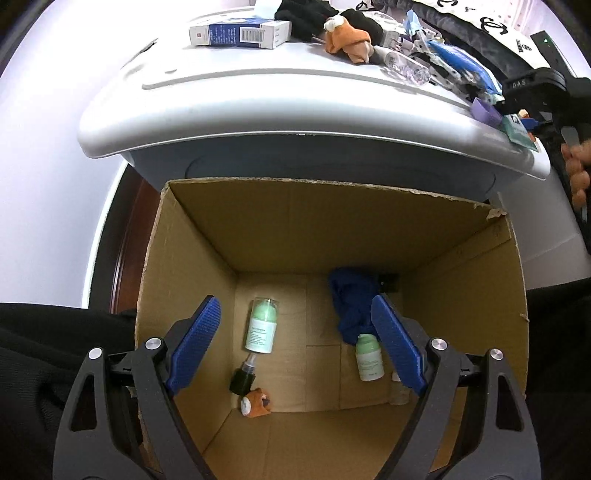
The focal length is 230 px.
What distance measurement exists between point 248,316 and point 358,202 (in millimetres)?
311

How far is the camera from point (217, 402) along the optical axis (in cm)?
25.6

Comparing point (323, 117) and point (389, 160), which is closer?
point (323, 117)

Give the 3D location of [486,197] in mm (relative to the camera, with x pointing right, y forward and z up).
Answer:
(320, 278, 72)

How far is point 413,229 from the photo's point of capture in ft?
0.758

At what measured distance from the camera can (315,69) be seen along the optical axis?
6.13 inches

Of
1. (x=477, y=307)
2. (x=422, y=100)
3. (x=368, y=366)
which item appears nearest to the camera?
(x=422, y=100)

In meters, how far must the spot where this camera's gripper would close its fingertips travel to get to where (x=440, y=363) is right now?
0.089

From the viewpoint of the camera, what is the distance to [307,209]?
0.202 meters

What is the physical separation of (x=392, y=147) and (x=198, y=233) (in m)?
0.215

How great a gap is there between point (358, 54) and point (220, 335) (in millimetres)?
406

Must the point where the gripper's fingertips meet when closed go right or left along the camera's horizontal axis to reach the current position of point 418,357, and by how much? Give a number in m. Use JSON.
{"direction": "right", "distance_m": 0.043}

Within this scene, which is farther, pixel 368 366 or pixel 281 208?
pixel 368 366

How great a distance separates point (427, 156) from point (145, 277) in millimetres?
256

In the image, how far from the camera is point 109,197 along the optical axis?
38.4cm

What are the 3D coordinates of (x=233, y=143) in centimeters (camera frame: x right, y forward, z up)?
(-5.3, 17.2, 8.0)

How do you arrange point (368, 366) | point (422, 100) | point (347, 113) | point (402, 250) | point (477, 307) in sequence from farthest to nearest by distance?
point (368, 366)
point (402, 250)
point (477, 307)
point (422, 100)
point (347, 113)

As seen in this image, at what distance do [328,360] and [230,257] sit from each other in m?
0.260

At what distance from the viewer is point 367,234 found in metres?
0.250

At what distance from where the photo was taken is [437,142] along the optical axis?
146 mm

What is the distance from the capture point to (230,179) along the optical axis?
16.4cm

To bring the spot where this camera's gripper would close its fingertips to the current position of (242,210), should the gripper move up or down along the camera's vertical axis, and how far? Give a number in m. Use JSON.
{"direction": "up", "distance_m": 0.062}

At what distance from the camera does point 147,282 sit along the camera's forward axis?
134mm

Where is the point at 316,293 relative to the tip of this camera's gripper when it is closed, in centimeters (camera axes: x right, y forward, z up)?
(3.7, 29.1, -6.7)

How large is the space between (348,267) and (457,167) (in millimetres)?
241

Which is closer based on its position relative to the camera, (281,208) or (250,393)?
(281,208)

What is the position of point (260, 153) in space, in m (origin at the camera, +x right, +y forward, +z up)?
(-0.032, 0.185, 0.075)
